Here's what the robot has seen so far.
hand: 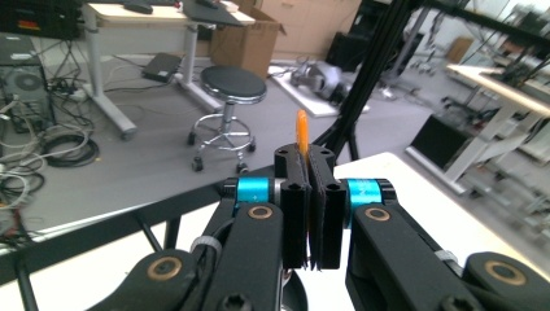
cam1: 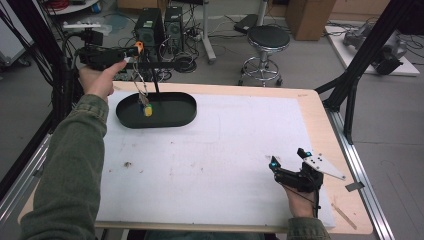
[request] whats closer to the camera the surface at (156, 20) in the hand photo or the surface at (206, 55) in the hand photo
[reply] The surface at (156, 20) in the hand photo.
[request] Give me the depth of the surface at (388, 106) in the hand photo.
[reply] Approx. 2.97 m.
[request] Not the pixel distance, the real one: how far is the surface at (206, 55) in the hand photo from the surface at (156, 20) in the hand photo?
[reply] Approx. 1.63 m.
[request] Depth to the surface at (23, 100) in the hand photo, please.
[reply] Approx. 1.23 m.
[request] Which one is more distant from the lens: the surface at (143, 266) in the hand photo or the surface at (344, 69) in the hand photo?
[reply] The surface at (344, 69) in the hand photo.
